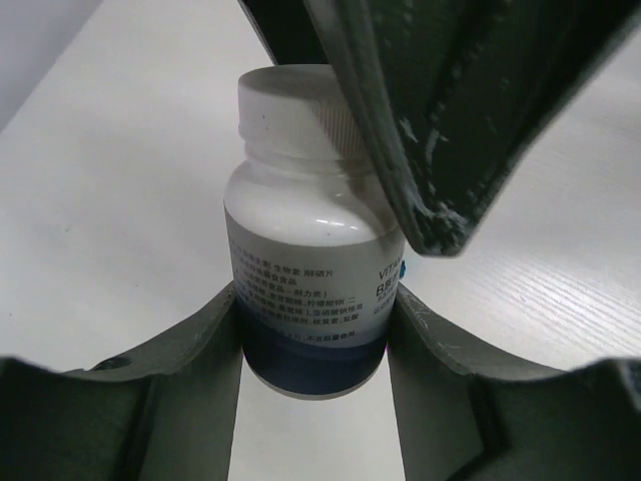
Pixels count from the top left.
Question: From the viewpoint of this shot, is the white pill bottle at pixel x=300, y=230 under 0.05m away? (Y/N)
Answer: N

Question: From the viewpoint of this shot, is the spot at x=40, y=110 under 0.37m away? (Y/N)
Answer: N

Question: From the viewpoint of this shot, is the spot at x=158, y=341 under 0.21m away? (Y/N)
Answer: Y

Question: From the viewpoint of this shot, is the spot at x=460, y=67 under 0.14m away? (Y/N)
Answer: Y

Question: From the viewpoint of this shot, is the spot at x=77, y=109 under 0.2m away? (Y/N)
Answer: N

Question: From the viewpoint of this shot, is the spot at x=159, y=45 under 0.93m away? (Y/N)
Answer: Y

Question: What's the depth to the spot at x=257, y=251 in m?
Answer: 0.096

